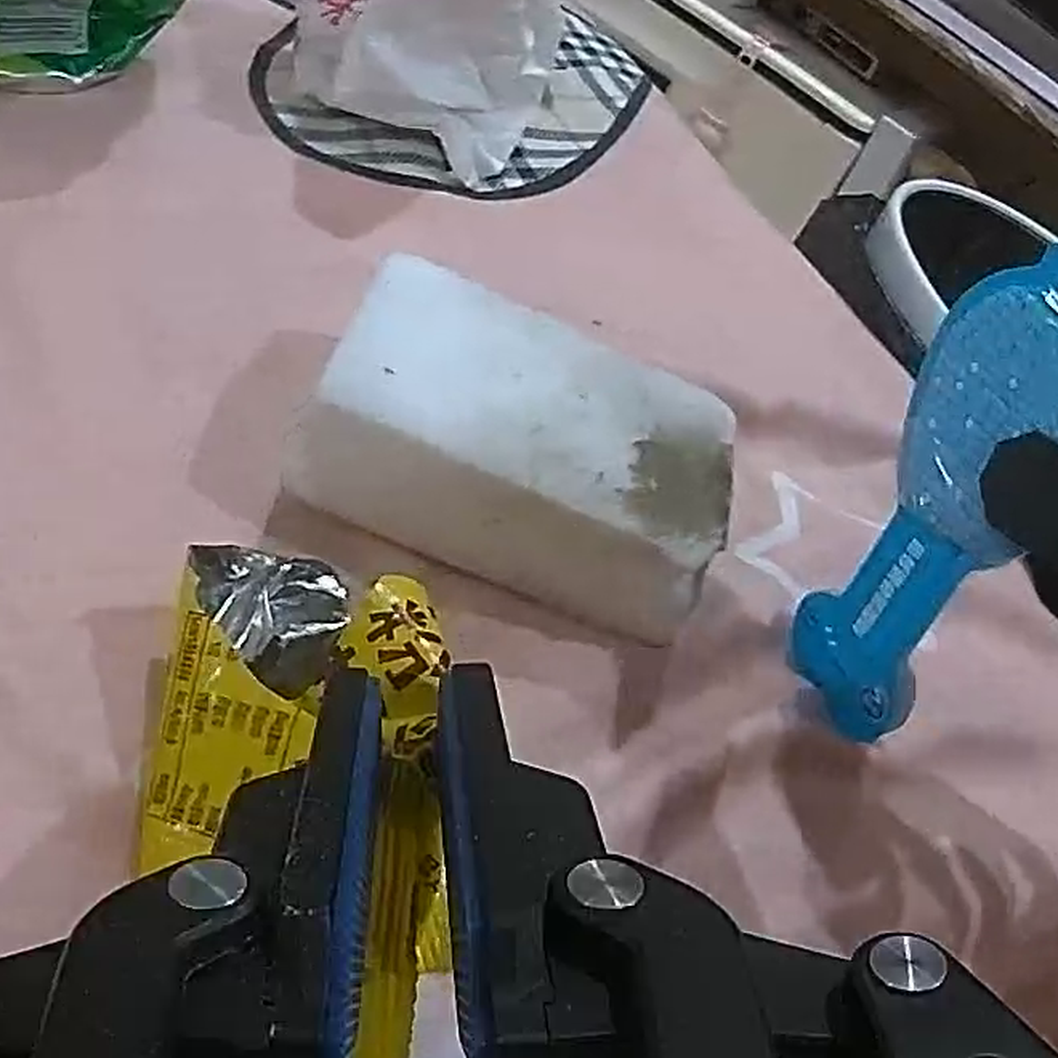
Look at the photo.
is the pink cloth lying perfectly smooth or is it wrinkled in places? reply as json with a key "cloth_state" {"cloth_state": "wrinkled in places"}
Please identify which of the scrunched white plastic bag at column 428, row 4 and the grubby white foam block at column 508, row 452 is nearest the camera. The grubby white foam block.
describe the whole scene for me a black gripper with blue-lined jaws reaches over a pink cloth towards a yellow wrapper with a silvery inside. a dirty whitish block sits in the middle, with a blue plastic object off to the right. at the back there's a whitish plastic bag on a striped and checked mat, plus part of a green packet in the corner.
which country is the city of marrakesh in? morocco
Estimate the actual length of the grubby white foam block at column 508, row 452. 3.1 inches.
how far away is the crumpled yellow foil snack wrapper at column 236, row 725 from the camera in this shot 5.2 inches.
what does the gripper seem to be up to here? it seems to be picking up a crumpled yellow wrapper from a cloth-covered surface.
